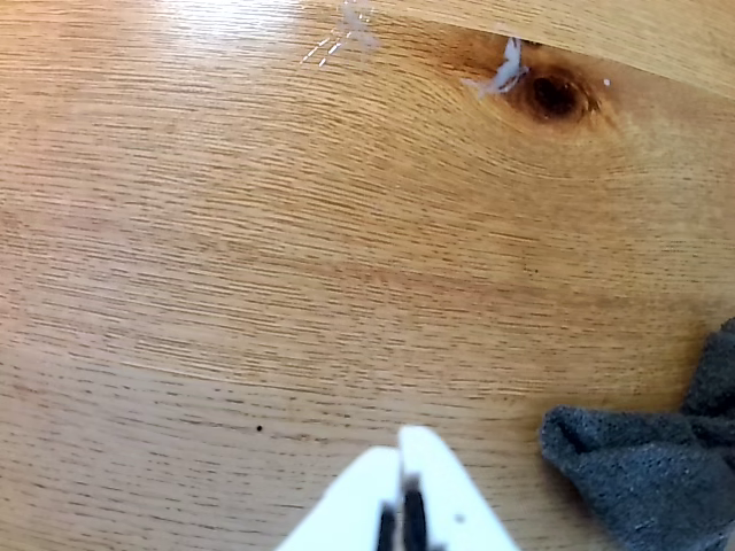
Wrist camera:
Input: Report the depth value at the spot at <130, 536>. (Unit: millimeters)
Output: 92 millimeters or so.
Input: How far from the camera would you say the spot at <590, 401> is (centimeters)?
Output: About 9.8 centimeters from the camera.
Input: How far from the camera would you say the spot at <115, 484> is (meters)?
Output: It's about 0.092 meters away.
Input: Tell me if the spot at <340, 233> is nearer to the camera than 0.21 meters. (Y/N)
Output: Y
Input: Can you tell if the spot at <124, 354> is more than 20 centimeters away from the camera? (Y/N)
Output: N
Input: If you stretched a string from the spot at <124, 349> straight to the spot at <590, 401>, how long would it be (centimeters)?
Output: Approximately 15.9 centimeters.
